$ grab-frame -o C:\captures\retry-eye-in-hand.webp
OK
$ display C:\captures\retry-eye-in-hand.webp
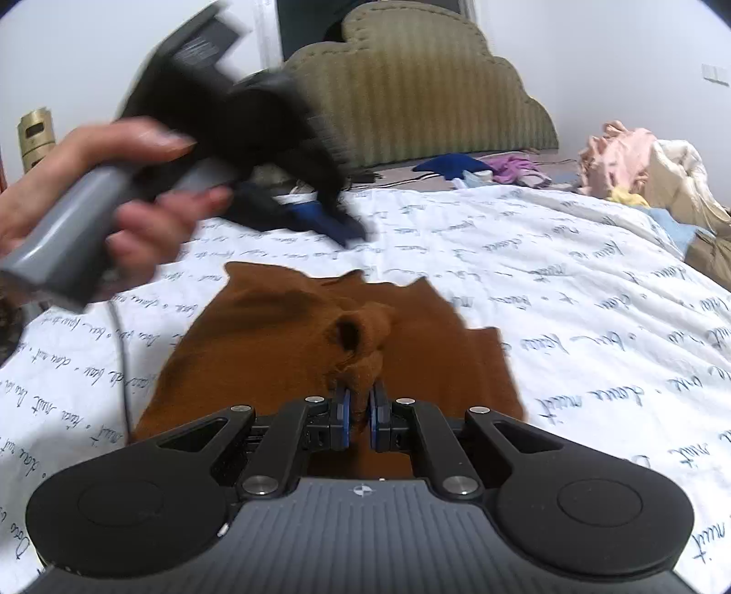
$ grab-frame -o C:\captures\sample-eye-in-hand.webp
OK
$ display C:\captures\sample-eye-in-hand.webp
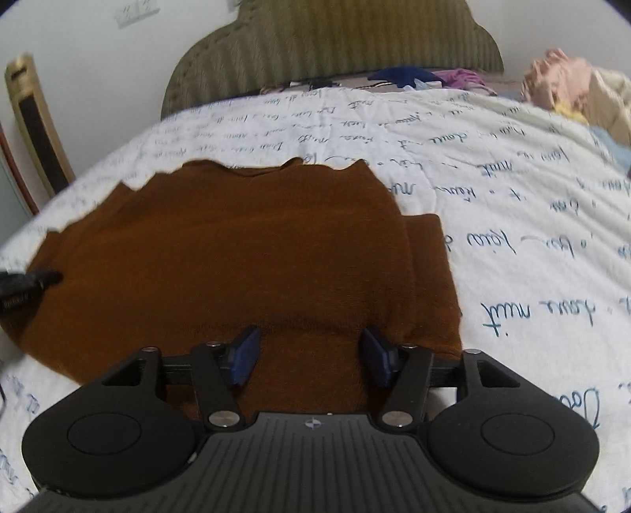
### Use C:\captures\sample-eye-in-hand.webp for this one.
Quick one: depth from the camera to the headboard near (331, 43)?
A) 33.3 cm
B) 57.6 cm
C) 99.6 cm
C) 99.6 cm

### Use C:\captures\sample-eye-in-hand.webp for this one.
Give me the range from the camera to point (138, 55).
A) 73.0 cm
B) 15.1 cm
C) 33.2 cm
A) 73.0 cm

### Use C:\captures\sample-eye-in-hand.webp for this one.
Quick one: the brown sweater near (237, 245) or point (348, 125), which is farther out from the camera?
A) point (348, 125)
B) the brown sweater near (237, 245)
A) point (348, 125)

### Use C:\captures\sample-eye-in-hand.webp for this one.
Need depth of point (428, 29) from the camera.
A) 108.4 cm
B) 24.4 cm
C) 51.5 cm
A) 108.4 cm

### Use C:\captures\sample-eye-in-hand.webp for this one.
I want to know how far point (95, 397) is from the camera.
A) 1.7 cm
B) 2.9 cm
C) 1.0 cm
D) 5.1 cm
D) 5.1 cm

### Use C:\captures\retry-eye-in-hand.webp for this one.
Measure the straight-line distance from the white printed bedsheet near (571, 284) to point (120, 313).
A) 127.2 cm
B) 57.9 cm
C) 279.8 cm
B) 57.9 cm

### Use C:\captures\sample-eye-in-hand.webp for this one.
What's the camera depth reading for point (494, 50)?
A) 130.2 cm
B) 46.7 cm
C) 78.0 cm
A) 130.2 cm

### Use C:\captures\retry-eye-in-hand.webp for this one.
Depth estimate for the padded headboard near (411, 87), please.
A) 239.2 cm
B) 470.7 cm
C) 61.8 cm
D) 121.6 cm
D) 121.6 cm

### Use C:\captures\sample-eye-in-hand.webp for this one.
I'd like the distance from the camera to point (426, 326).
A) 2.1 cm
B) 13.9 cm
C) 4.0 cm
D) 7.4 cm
B) 13.9 cm

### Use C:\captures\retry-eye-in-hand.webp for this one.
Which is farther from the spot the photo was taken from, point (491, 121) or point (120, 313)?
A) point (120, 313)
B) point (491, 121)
B) point (491, 121)

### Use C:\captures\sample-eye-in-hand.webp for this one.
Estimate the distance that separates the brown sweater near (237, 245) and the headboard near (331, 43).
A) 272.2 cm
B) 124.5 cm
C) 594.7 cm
B) 124.5 cm

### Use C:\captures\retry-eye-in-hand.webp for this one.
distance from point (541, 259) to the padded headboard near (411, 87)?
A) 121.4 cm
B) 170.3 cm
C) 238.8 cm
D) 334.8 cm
A) 121.4 cm

